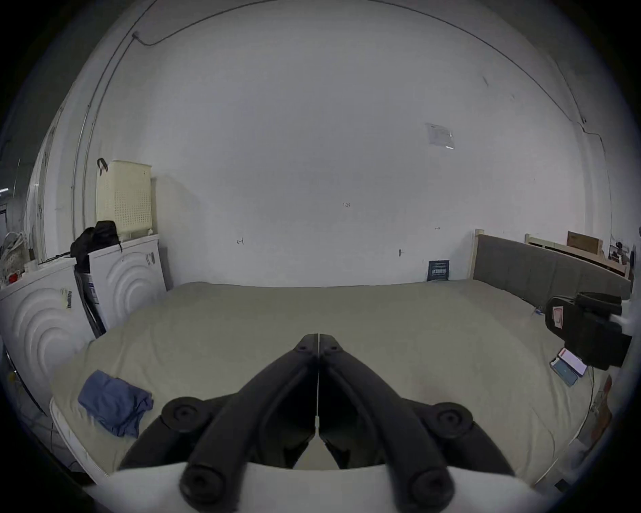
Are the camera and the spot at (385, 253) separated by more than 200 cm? No.
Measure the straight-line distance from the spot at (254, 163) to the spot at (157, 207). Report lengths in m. As the crow flies, the spot at (254, 163) to the spot at (157, 207) is 0.816 m.
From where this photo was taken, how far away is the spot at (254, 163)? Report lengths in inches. The spot at (254, 163) appears at a camera distance of 39.5 in.
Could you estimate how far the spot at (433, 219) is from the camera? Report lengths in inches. From the lens, the spot at (433, 219) is about 42.8 in away.
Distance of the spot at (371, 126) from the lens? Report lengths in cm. Looking through the camera, the spot at (371, 126) is about 96.2 cm away.
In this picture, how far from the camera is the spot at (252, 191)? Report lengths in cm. The distance from the camera to the spot at (252, 191) is 104.0 cm.
